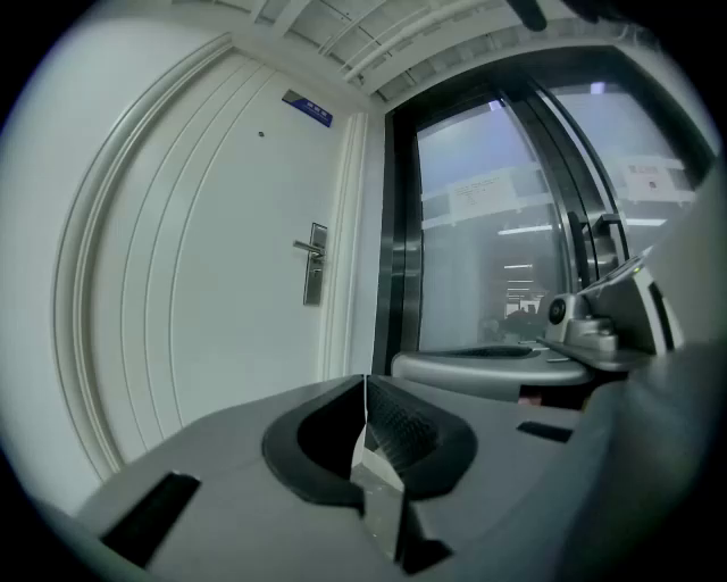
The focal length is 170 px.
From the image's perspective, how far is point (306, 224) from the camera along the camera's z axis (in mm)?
611

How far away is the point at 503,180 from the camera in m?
0.577

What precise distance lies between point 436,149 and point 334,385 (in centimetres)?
127.6

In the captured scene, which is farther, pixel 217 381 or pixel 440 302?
pixel 440 302

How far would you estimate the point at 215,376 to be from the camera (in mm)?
369

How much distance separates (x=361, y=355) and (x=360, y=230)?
57.9cm

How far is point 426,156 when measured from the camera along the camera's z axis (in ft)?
2.875

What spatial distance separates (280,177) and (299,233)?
0.739 ft

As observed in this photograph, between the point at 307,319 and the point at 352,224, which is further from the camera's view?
the point at 352,224

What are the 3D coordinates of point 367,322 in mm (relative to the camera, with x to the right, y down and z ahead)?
(15, 146, 803)

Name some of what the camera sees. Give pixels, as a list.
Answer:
- small blue sign [308,108]

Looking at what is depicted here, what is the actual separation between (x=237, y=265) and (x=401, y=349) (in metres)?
0.800

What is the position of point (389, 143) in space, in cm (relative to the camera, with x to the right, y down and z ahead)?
(17.0, -101.4, 95.4)

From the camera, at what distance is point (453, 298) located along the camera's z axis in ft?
2.362

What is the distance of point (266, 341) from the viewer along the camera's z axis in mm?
497

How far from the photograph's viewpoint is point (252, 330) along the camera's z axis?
18.40 inches

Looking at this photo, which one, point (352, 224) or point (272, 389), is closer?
point (272, 389)

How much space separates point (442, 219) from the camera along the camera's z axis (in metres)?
0.790
